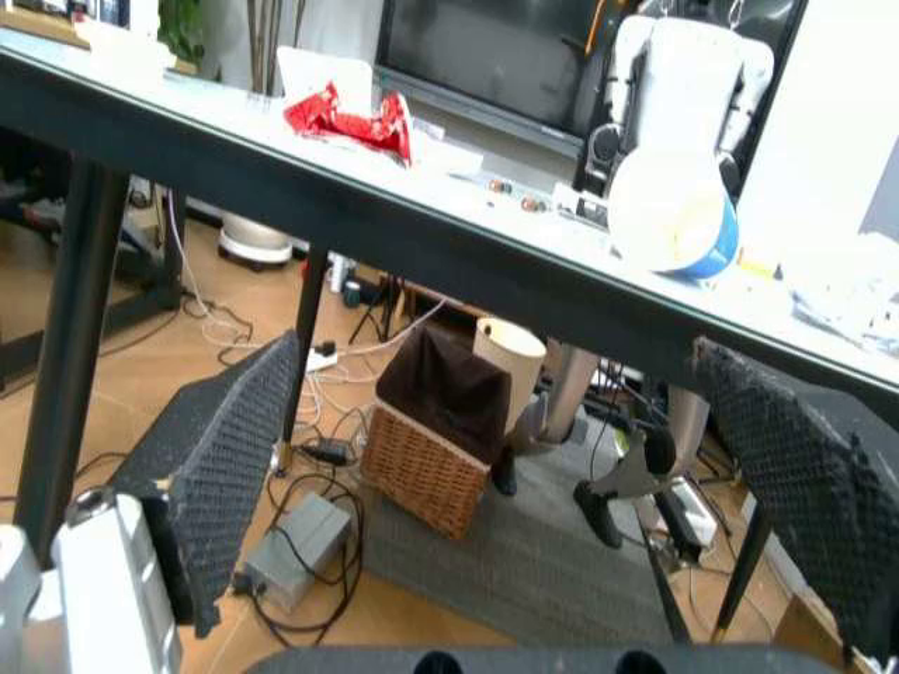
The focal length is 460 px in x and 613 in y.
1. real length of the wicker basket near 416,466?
11.5 in or so.
